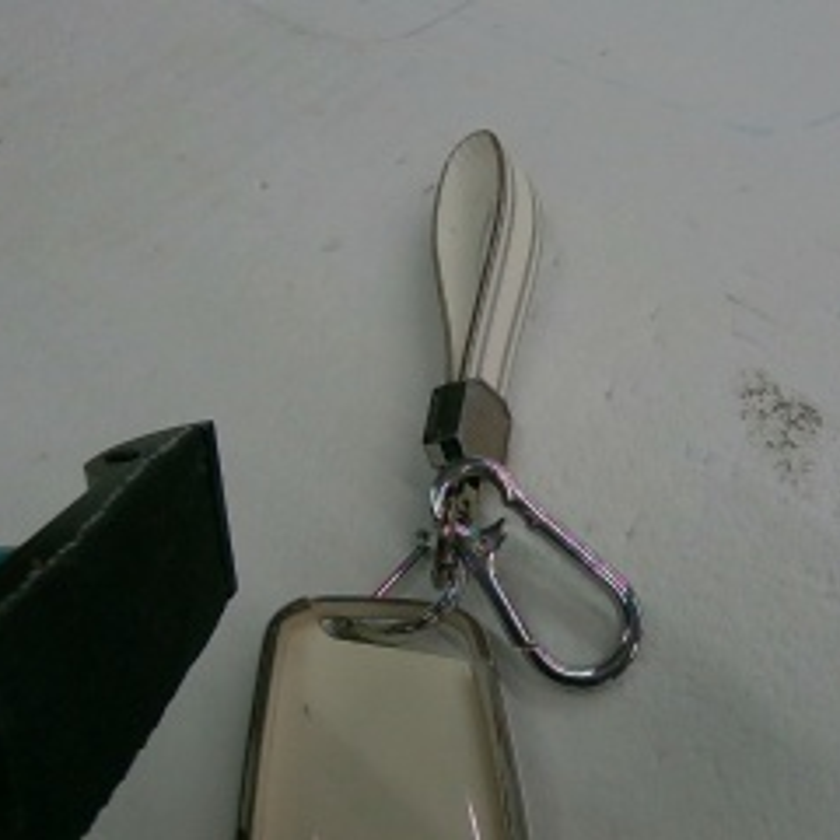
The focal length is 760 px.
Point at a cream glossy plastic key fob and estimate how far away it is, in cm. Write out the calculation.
Pixel: (386, 726)
Endpoints: (253, 717), (505, 717)
Apparent size = 505 − 253 = 252 px
Real size ≈ 3.8 cm
Depth = focal length × real size / apparent size = 760 × 3.8 / 252 = 11.5 cm
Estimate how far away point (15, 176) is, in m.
0.20
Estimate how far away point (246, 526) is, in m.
0.14
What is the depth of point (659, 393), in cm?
16.7
